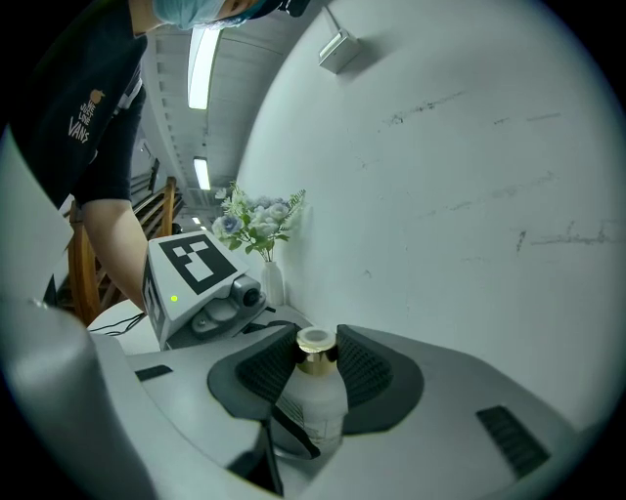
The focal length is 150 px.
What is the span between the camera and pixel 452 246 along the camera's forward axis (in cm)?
10.8

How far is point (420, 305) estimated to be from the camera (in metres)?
0.132

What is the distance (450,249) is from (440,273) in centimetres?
2.5

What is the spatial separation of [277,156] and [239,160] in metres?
2.389

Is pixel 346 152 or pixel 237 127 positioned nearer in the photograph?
pixel 346 152

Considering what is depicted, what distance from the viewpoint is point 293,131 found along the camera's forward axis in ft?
1.245

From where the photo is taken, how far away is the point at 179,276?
0.084 meters

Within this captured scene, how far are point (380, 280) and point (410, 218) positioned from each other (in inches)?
3.29

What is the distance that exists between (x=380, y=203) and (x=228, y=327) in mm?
210

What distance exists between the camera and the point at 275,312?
161mm

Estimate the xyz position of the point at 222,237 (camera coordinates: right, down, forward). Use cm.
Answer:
(-19.2, -2.7, 28.0)

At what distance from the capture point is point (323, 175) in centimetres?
26.8

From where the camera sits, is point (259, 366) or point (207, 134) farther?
point (207, 134)

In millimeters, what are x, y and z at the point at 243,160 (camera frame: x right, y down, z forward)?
(-905, -1147, 1606)

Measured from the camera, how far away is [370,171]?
18.0 centimetres

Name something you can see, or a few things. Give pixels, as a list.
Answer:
- cable [117, 321]
- pale gold cap [316, 342]

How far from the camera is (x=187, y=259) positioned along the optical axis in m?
0.098

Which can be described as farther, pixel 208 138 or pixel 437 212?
pixel 208 138
